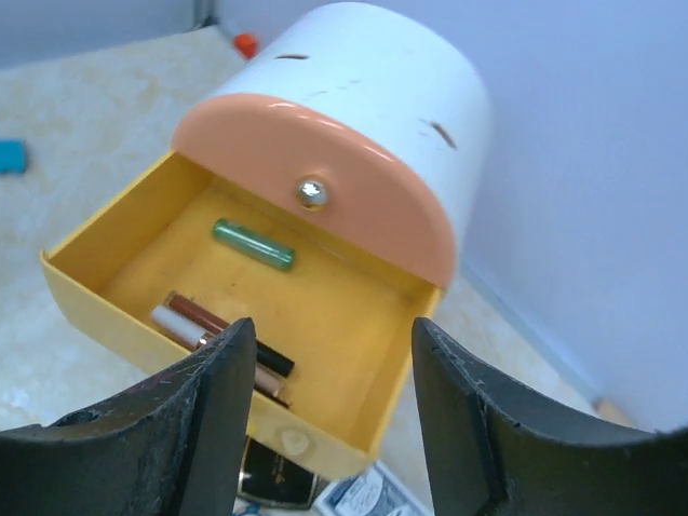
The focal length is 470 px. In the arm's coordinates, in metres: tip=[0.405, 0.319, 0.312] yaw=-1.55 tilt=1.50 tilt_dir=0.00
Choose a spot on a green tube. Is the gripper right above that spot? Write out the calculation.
Green tube: pixel (274, 254)
Going straight down, the gripper lands at: (229, 493)
Error right in the image ≈ 0.001 m
Error up in the image ≈ 0.156 m
Image right, in the arm's axes = (cos(yaw), sin(yaw)) = (cos(-1.55), sin(-1.55)) = (0.021, -1.000)
Image up, in the arm's axes = (-sin(yaw), cos(yaw)) = (1.000, 0.021)
Move = error right × image right + error up × image up = 0.001 × (0.021, -1.000) + 0.156 × (1.000, 0.021) = (0.156, 0.002) m
Target = tip + move = (0.405, 0.319) + (0.156, 0.002) = (0.561, 0.321) m
Distance to move = √(0.156² + 0.002²) = 0.156 m
Lined up (within 0.02 m)? 0.156 ≥ 0.02, so no
